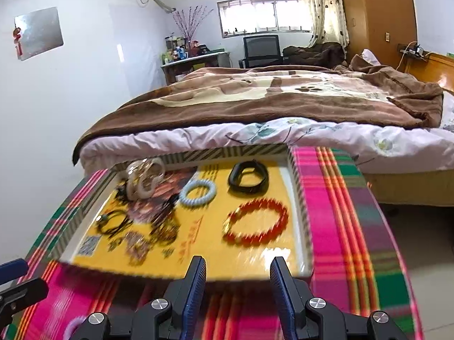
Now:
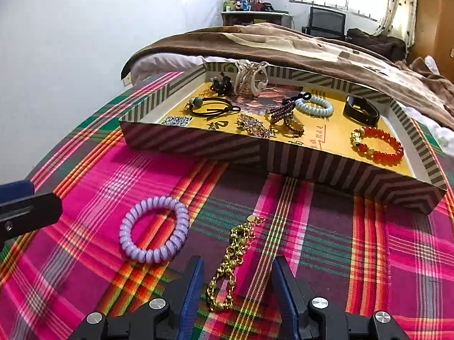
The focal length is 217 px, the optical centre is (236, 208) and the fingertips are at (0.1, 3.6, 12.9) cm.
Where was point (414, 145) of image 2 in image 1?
[300, 206]
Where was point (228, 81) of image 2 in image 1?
[126, 189]
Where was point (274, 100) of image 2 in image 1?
[163, 198]
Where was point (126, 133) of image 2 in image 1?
[57, 264]
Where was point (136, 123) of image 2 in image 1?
[59, 259]
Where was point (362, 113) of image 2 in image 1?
[243, 186]
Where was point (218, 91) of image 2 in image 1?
[121, 199]
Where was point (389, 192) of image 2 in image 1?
[242, 286]
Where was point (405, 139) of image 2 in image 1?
[296, 196]
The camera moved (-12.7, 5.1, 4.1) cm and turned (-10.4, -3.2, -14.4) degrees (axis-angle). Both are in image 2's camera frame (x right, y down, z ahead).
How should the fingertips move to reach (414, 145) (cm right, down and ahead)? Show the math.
Match in image 1: (300, 206)
Lens distortion: too large to triangulate
Estimated depth: about 18.7 cm
Right of the camera: about 21.6 cm
Down from the camera: about -7.6 cm
Offset = (right, down, depth) - fingertips = (21.6, -7.6, 18.7) - (0.1, 3.6, 12.9) = (21.5, -11.2, 5.8) cm
Would the fingertips close on that exact spot? no
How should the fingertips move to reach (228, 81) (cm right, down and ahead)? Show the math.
Match in image 1: (126, 189)
Lens distortion: too large to triangulate
Estimated depth: about 27.4 cm
Right of the camera: about -1.0 cm
Down from the camera: about -18.4 cm
Offset = (right, down, depth) - fingertips = (-1.0, -18.4, 27.4) - (0.1, 3.6, 12.9) = (-1.1, -22.0, 14.5) cm
Would the fingertips close on that exact spot? no
